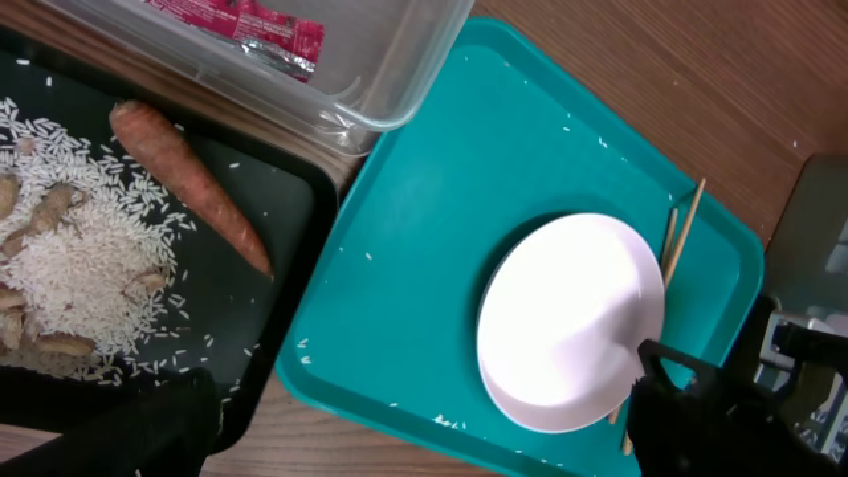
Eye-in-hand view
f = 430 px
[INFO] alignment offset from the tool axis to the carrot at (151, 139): left by 5.9 inches / up by 0.7 inches
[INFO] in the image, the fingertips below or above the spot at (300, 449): above
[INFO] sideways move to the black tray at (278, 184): left by 3.8 inches
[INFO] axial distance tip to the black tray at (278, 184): 7.7 inches
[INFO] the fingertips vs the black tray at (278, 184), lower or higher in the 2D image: lower
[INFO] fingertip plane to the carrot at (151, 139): 6.4 inches
